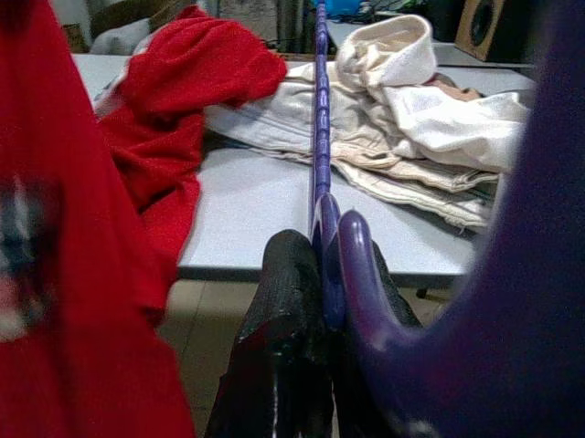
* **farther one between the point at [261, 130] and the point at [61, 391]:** The point at [261, 130]
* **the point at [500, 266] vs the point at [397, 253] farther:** The point at [397, 253]
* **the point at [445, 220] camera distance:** 30.8 centimetres
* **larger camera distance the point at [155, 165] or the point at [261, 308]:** The point at [155, 165]
